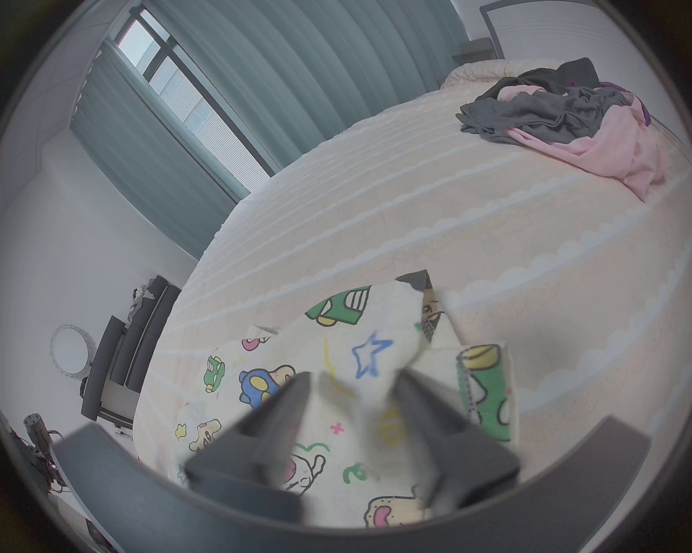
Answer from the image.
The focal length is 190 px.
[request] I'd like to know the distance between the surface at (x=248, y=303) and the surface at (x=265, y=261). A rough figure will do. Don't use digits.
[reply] three inches
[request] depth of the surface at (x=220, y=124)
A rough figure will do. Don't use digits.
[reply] forty inches
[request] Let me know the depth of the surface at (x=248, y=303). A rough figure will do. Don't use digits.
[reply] ten inches
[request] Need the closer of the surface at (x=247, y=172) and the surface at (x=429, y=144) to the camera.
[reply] the surface at (x=429, y=144)
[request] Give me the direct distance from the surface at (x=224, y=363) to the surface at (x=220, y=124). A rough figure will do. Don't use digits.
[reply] sixty-nine inches
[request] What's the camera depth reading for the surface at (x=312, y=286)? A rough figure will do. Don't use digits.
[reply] eight inches
